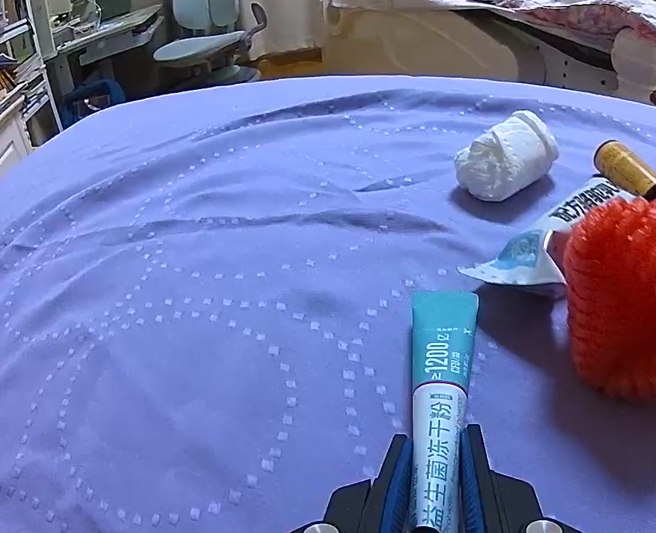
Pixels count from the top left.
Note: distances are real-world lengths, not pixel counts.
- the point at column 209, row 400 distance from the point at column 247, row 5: 276.8 cm
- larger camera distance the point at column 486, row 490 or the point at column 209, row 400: the point at column 209, row 400
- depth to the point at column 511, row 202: 22.5 cm
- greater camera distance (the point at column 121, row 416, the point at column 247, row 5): the point at column 247, row 5
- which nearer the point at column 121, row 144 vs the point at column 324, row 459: the point at column 324, row 459
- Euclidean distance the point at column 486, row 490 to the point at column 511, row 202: 17.8 cm
